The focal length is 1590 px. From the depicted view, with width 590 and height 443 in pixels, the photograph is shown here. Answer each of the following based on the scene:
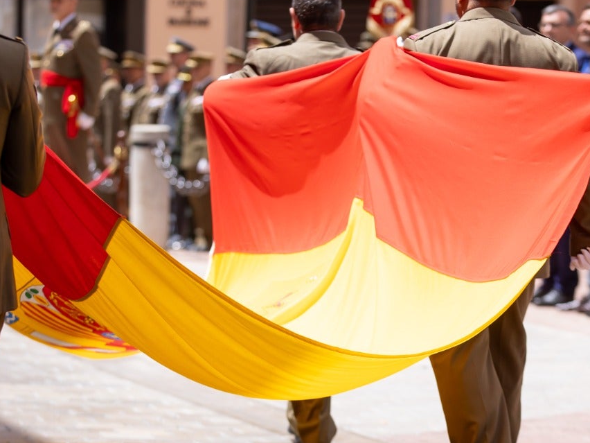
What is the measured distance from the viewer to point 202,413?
27.4 feet

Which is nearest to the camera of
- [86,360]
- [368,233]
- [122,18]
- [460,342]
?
[460,342]

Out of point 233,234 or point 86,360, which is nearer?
point 233,234

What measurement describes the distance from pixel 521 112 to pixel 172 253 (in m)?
10.8

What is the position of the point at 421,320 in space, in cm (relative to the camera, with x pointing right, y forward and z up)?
(48, 608, -38)

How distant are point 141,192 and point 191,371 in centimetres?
1062

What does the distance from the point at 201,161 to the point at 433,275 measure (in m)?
10.1

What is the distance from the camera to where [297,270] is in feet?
23.4

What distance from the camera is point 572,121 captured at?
588cm

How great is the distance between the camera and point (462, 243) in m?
6.16

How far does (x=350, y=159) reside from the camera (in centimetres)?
701

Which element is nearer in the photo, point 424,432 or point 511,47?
point 511,47

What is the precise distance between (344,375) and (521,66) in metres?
1.46

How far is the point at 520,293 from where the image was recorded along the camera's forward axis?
5.83 m

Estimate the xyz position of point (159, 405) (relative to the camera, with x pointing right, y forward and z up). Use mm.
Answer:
(-726, 8526, -988)

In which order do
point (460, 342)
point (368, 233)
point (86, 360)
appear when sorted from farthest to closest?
point (86, 360) > point (368, 233) > point (460, 342)

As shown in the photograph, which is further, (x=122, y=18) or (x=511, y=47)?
(x=122, y=18)

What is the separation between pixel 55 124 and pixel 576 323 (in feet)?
20.0

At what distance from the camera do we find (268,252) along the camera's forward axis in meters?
7.34

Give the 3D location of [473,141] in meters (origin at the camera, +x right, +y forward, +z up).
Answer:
(0.69, 6.18, 0.31)

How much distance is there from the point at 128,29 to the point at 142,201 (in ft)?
30.3

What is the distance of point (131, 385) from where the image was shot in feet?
30.3

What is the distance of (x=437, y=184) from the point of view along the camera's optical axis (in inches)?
248
